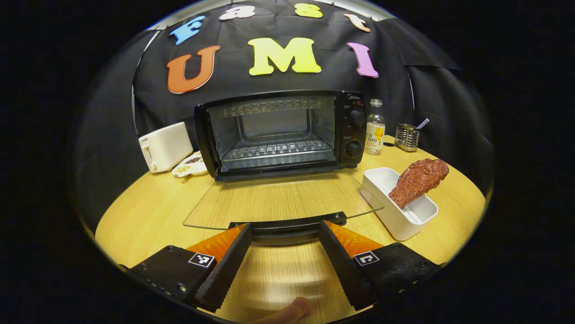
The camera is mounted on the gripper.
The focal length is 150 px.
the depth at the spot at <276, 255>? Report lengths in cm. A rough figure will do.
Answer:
about 14 cm
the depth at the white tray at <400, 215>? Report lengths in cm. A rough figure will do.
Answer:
about 12 cm
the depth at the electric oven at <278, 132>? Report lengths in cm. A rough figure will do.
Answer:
about 46 cm
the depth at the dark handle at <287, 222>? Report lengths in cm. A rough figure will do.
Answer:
about 15 cm
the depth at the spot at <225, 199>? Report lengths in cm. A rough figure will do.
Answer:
about 25 cm
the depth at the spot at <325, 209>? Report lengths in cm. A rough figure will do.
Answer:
about 21 cm
